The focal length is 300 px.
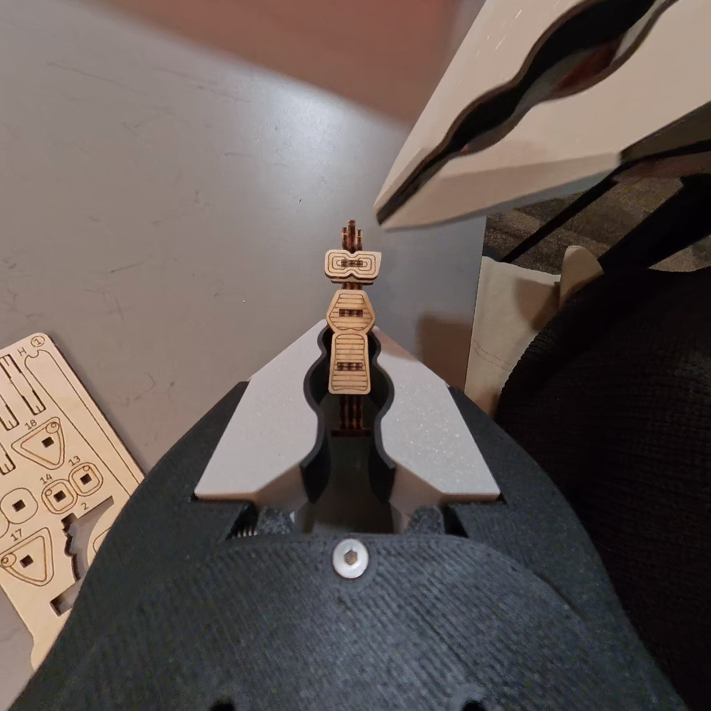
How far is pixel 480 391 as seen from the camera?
242mm

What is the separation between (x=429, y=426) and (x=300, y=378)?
4.3 centimetres

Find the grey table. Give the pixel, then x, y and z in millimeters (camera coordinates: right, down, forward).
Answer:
(154, 192), at (-102, -82, 151)

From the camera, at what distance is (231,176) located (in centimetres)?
16.1

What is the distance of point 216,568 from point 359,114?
0.234m

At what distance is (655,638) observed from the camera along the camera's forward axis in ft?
0.440

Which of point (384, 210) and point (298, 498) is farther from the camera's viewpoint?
point (384, 210)

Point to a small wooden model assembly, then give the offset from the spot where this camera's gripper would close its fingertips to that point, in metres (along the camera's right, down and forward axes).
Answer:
(351, 313), offset (-0.002, -0.002, -0.036)

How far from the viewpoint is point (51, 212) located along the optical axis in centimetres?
13.9

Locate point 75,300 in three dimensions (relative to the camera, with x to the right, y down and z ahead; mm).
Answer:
(-125, -25, 133)

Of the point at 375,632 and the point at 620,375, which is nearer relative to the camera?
the point at 375,632

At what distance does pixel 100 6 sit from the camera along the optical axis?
167mm

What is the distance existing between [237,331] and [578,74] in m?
0.167

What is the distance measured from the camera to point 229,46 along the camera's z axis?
0.586ft

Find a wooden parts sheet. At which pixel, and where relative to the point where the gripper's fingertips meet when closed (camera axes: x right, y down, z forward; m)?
(42,442), offset (-0.123, 0.049, -0.035)

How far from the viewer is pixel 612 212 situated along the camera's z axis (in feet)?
4.019

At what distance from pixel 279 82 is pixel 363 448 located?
220 mm

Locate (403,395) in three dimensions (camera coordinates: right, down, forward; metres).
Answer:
(0.015, 0.012, 0.091)

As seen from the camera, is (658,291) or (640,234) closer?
(658,291)

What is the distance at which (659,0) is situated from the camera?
8.6cm
